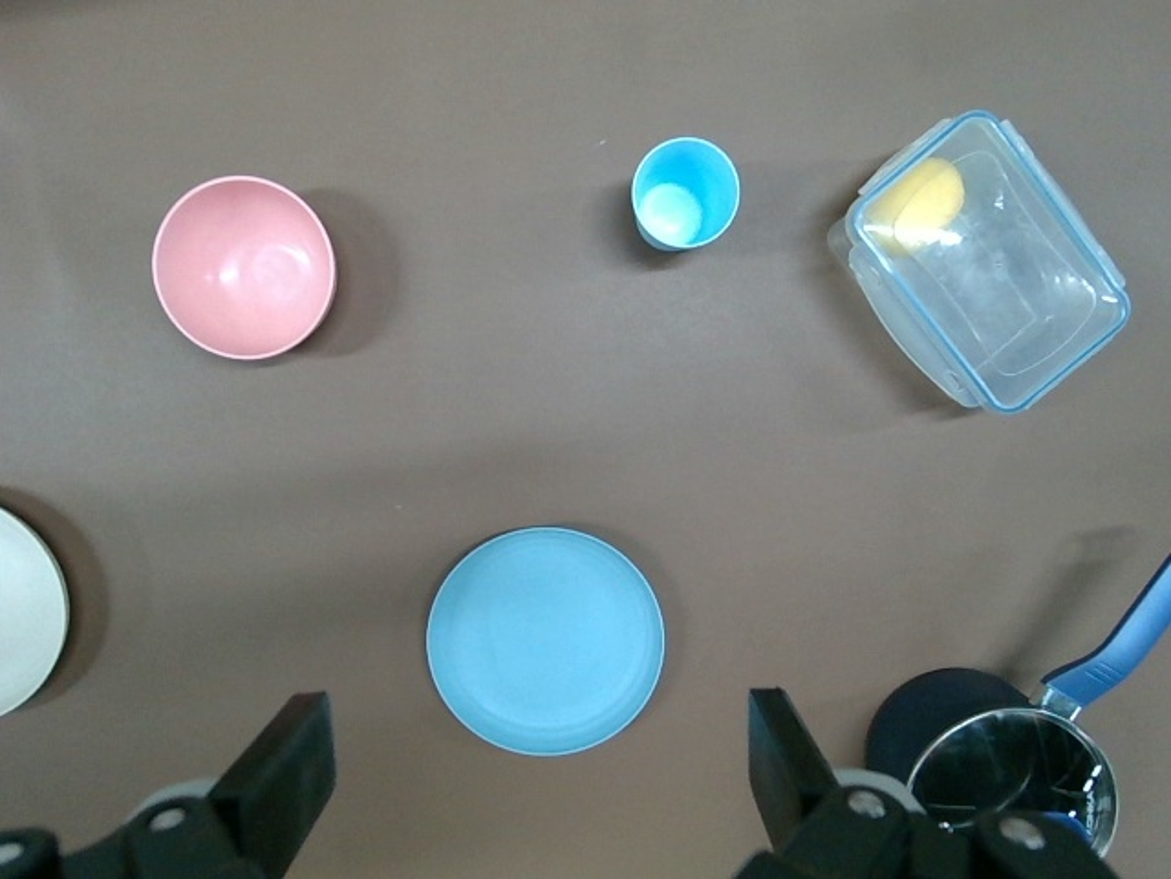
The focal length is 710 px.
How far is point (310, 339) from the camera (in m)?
0.582
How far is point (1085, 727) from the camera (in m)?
0.628
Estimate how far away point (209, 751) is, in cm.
61.9
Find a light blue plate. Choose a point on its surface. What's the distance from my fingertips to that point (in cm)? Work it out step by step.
Where the fingertips would meet: at (543, 700), depth ≈ 16.4 cm
Light blue plate: at (544, 640), depth ≈ 61.0 cm
Forward = object depth − fingertip depth = 61.0 − 16.4 = 44.6 cm
Right of the fingertips ≈ -2.8 cm
Down from the fingertips ≈ 11.1 cm
Distance = √(forward² + right² + down²) = √(44.6² + (-2.8)² + 11.1²) = 46.0 cm
